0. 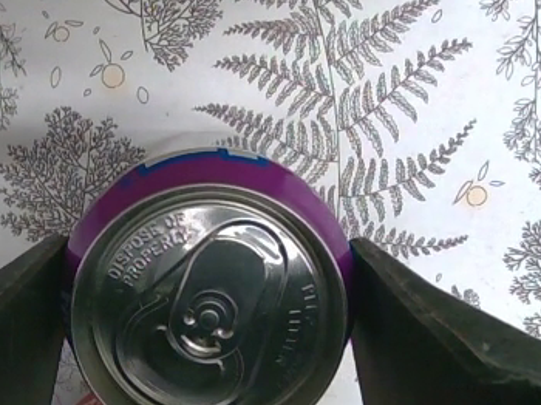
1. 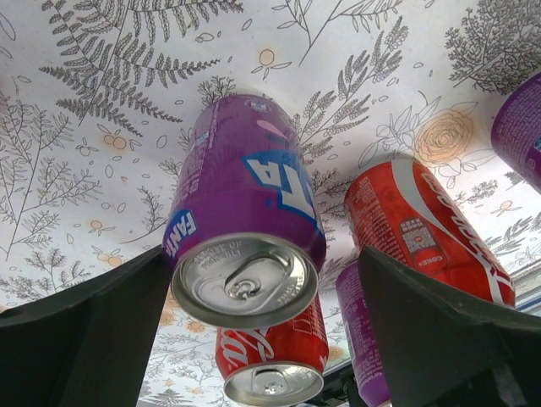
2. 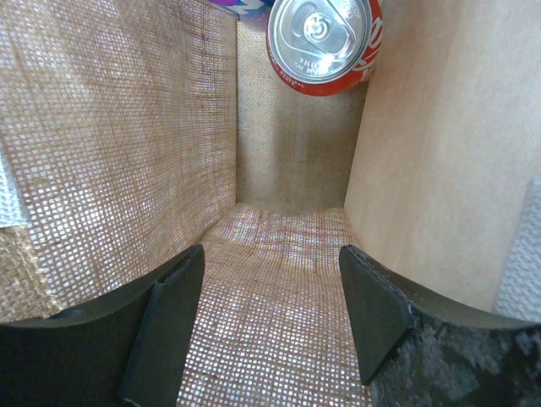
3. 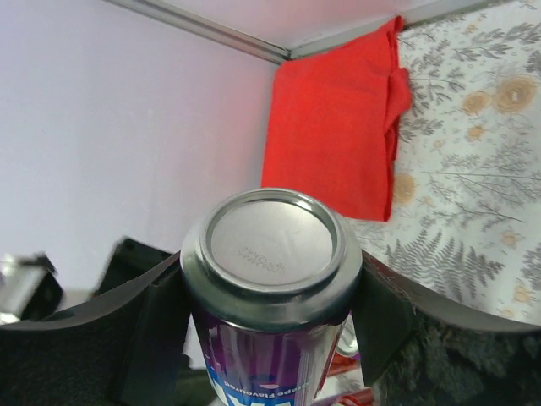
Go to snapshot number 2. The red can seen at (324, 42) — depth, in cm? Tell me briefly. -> Along the camera's viewing axis, the red can seen at (324, 42) is 17.2 centimeters out.
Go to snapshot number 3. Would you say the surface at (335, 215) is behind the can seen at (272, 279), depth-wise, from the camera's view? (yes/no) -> Yes
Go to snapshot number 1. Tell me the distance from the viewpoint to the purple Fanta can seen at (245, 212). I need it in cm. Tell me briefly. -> From the lens, the purple Fanta can seen at (245, 212) is about 10.9 centimeters away.
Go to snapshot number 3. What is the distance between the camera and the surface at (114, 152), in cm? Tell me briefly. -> Relative to the camera, the surface at (114, 152) sits at a depth of 65.1 centimeters.
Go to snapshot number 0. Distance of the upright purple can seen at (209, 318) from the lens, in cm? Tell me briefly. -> The range from the camera to the upright purple can seen at (209, 318) is 11.9 centimeters.
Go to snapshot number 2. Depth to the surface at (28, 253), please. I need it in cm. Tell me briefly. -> The surface at (28, 253) is at a depth of 13.5 centimeters.
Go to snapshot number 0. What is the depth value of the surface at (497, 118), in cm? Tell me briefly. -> The distance from the camera to the surface at (497, 118) is 22.4 centimeters.
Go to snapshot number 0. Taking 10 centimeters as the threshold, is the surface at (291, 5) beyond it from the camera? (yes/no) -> Yes
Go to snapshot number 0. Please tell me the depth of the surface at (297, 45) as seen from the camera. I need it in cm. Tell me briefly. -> Along the camera's viewing axis, the surface at (297, 45) is 22.1 centimeters out.
